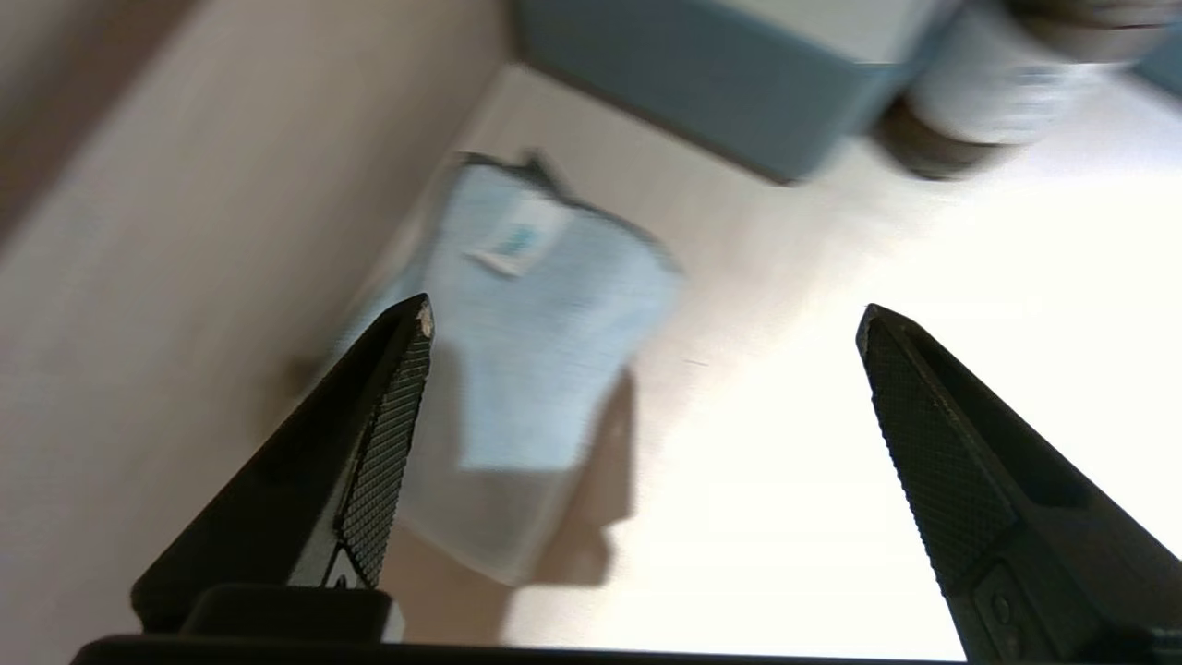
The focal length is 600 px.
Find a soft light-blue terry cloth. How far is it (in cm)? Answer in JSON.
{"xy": [548, 280], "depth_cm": 24.0}
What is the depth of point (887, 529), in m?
0.260
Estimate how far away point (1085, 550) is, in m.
0.070
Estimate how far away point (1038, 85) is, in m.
0.223
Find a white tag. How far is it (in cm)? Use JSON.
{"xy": [523, 238], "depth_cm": 24.4}
